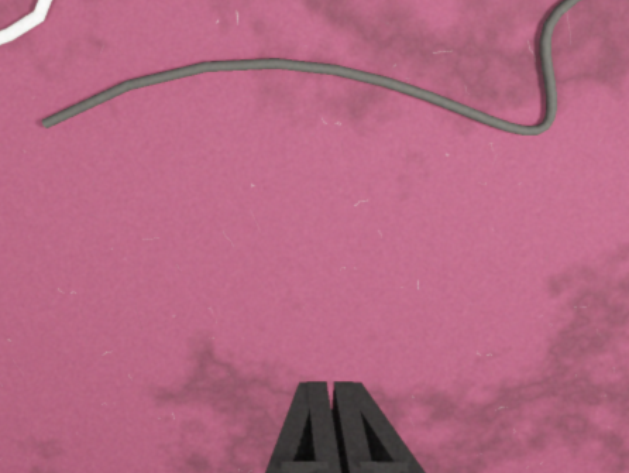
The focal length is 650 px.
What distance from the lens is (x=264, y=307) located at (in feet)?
1.115

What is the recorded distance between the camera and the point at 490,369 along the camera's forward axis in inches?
14.58

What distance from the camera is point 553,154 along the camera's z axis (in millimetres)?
311

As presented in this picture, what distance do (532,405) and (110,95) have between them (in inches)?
11.29

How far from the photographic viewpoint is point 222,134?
29.3 centimetres

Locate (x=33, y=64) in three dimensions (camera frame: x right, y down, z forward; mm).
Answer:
(-120, -74, 271)

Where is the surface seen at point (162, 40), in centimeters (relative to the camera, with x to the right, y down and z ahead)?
(-6.4, -8.3, 27.1)

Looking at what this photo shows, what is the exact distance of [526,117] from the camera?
0.987ft

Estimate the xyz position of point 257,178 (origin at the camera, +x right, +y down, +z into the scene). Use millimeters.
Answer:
(-27, -27, 305)

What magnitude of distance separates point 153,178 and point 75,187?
37 millimetres

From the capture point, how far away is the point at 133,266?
1.057 ft

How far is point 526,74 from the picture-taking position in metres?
0.291

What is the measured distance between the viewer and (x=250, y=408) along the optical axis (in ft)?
1.223

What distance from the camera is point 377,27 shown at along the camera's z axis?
0.276 meters
